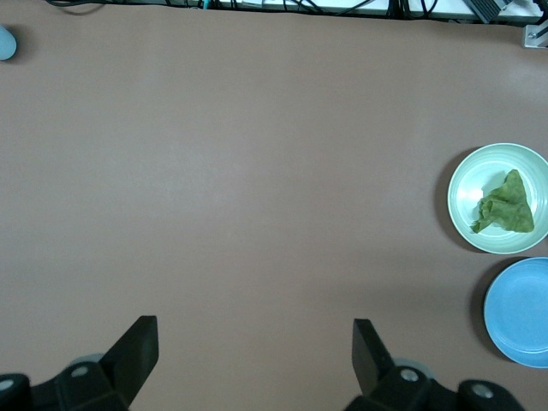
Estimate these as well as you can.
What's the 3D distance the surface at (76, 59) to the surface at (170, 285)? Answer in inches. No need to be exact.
18 in
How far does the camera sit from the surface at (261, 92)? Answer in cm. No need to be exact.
62 cm
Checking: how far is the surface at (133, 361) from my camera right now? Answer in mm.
127 mm
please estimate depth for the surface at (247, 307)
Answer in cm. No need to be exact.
62 cm
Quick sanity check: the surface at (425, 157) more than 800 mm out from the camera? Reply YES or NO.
NO
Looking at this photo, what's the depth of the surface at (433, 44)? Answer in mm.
612 mm
